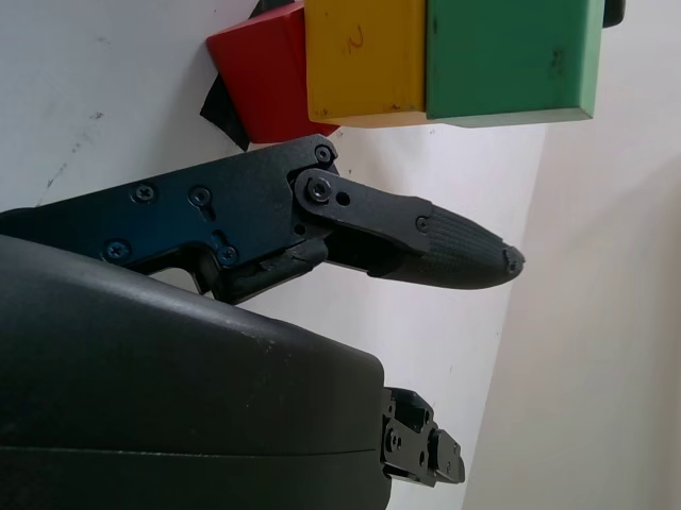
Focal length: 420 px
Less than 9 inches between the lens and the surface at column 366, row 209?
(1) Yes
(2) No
1
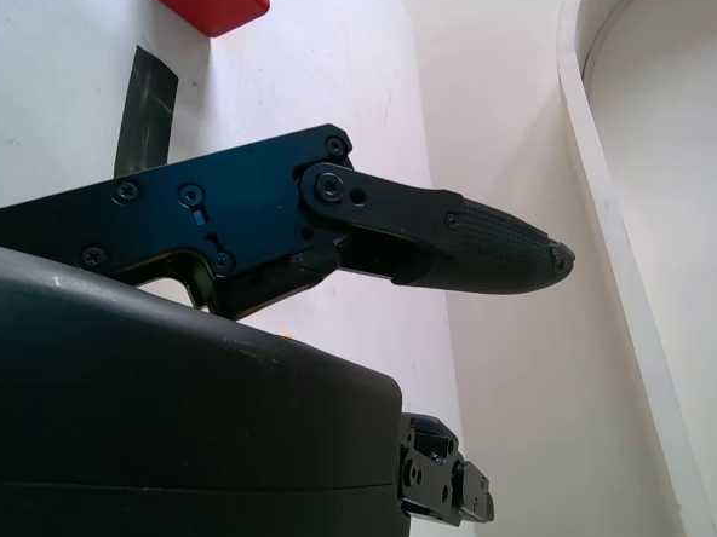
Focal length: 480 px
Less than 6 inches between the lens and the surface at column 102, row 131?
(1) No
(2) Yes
1
